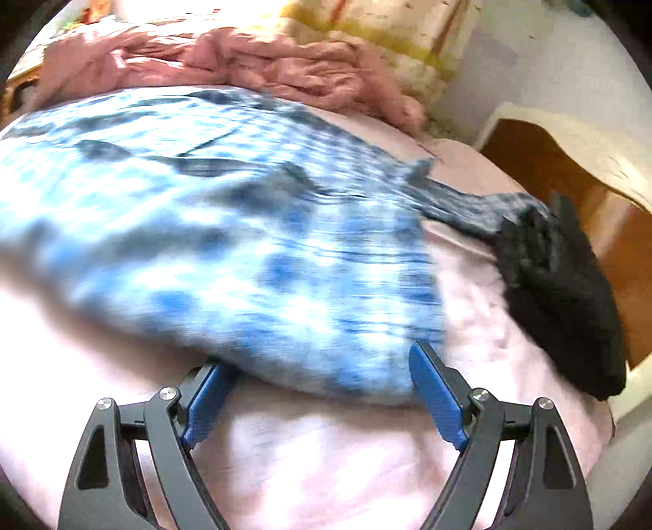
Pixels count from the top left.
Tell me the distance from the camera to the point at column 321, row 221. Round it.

19 centimeters

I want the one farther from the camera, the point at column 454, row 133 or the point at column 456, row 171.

the point at column 454, row 133

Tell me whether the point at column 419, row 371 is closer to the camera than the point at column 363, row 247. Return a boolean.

true

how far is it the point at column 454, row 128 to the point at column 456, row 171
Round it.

78 centimeters

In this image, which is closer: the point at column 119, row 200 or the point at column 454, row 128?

the point at column 119, row 200

